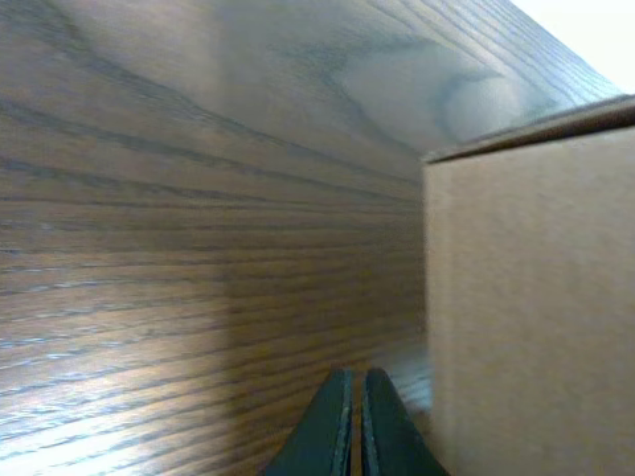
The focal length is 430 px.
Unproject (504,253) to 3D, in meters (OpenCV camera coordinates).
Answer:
(0.030, 0.002, 0.067)

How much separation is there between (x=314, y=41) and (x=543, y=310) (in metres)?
0.165

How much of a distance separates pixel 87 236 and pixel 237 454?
0.306ft

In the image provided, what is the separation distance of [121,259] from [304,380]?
0.290 ft

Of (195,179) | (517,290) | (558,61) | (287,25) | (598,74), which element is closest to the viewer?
(517,290)

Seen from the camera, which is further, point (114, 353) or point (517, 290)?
point (114, 353)

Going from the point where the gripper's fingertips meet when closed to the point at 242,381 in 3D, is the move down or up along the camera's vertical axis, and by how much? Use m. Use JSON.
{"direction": "down", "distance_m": 0.020}

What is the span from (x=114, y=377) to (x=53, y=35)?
101 mm

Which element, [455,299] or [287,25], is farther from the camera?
[287,25]

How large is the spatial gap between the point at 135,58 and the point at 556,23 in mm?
384

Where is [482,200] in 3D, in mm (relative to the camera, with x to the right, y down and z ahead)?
(28, -6, 70)

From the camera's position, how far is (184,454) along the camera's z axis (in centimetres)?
14.7

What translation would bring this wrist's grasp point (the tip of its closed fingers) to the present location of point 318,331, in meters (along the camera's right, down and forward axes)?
(-0.007, 0.007, 0.092)

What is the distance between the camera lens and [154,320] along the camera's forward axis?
143 millimetres

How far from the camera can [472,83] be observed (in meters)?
0.283

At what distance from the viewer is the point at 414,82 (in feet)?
0.786

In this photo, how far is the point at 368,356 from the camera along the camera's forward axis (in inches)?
8.17

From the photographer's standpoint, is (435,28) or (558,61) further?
(558,61)

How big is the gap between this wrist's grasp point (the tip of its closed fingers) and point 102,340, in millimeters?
80

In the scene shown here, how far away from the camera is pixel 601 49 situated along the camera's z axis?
0.432m

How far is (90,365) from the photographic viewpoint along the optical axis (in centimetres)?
13.0

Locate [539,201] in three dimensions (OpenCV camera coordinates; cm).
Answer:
(3.4, -0.6, 6.3)

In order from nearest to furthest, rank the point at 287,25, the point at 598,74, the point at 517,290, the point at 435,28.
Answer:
the point at 517,290 < the point at 287,25 < the point at 435,28 < the point at 598,74

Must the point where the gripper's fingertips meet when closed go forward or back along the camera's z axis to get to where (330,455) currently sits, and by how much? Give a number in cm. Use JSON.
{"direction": "back", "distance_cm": 3.6}

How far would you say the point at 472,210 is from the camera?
0.071 meters

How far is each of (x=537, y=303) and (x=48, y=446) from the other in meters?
0.131

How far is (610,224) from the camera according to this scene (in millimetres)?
55
